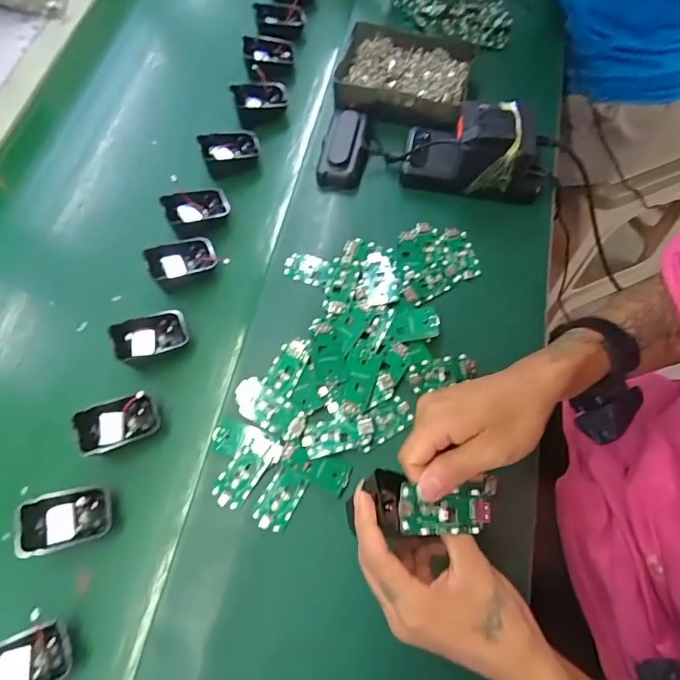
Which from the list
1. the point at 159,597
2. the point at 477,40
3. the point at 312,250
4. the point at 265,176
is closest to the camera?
the point at 159,597

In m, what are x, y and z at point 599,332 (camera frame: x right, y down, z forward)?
(0.209, -0.006, 0.379)

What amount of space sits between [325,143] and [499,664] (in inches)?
20.04

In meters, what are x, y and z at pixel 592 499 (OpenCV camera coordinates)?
(0.249, 0.158, 0.464)

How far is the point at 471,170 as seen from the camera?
51.1 cm

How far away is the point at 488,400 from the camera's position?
12.61 inches

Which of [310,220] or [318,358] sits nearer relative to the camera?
[318,358]

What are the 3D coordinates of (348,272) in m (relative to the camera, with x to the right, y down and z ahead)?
(0.009, -0.071, 0.497)

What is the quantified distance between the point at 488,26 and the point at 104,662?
0.85 metres

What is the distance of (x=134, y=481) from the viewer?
45.7 cm

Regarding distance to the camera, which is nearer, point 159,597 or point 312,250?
point 159,597

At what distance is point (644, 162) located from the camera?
2.792 ft

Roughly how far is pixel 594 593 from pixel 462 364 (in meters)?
0.25

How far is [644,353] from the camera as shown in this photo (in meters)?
0.39

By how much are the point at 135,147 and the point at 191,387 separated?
0.43m

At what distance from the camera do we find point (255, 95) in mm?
596

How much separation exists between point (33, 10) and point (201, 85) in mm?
256

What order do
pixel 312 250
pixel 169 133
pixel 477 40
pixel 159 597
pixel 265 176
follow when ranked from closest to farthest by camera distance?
pixel 159 597, pixel 312 250, pixel 265 176, pixel 477 40, pixel 169 133

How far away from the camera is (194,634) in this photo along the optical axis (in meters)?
0.39

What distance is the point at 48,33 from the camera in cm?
71.3

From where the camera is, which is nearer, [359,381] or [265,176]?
[359,381]

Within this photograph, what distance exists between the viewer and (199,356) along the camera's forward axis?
50.4 centimetres

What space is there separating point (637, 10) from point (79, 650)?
0.96 m
